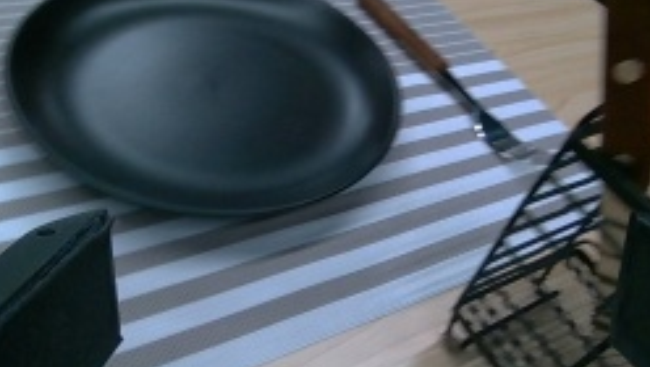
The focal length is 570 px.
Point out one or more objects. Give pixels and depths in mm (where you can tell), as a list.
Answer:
- basket [543,245]
- plate [200,79]: 332 mm
- fork [441,58]: 402 mm

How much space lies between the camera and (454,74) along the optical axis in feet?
1.328

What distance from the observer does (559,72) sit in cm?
43.7

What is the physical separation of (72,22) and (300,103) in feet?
0.449

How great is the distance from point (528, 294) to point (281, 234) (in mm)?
129

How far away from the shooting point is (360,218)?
11.66 inches

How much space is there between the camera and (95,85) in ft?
1.016

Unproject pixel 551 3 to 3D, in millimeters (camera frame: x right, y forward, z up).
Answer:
(200, 512, 159)

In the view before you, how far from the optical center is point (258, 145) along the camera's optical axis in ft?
1.009

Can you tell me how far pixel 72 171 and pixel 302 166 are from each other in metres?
0.113

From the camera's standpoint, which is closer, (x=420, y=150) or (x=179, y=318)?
(x=179, y=318)

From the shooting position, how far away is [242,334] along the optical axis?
23.9 cm

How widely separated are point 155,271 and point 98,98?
111 mm

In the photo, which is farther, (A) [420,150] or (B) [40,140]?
(A) [420,150]

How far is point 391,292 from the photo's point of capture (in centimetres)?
27.1

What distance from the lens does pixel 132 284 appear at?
0.243 metres

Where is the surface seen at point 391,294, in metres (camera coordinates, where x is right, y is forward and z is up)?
(0.032, 0.271, -0.053)
